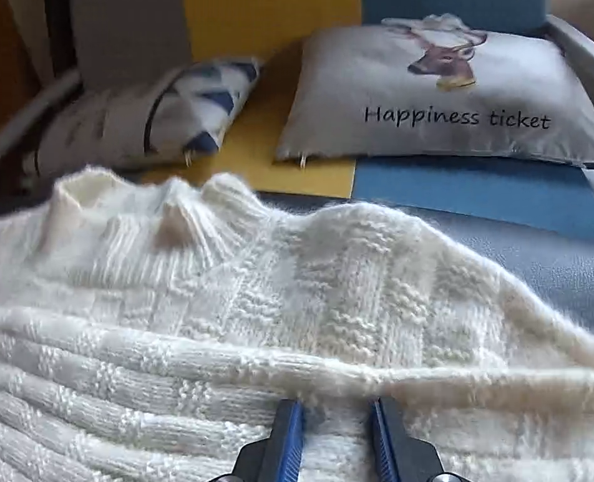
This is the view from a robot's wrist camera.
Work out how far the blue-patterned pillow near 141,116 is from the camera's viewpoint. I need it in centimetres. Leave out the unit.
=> 60.7
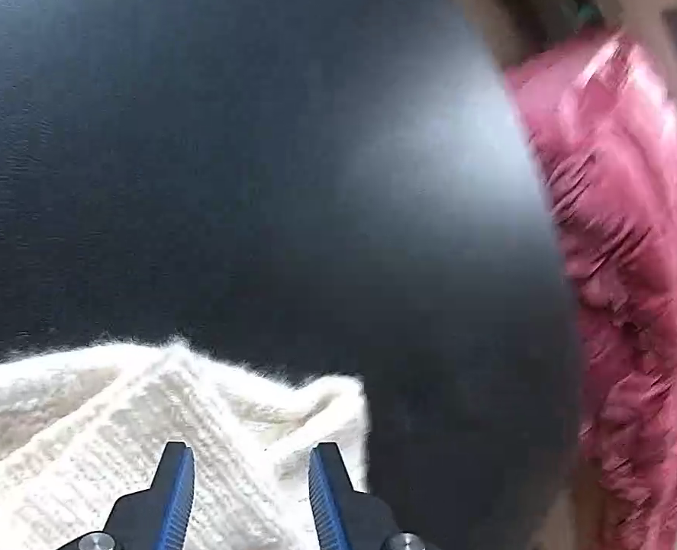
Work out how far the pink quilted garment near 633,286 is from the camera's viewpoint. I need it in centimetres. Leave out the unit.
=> 68.6
